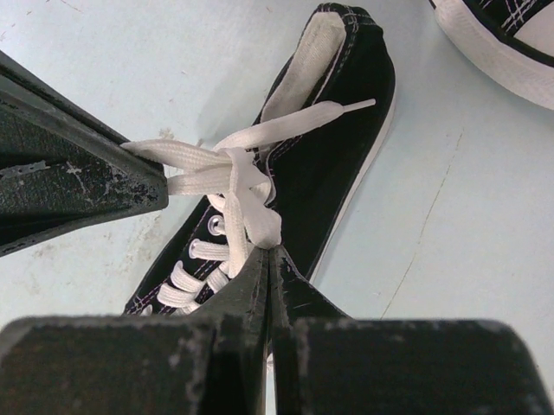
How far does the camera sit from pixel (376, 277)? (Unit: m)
0.211 m
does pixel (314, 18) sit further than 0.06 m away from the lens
yes
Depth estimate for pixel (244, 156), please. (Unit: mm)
140 mm
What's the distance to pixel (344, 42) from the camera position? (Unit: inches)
5.9 in
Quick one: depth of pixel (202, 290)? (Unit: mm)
182 mm
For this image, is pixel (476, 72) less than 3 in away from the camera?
no
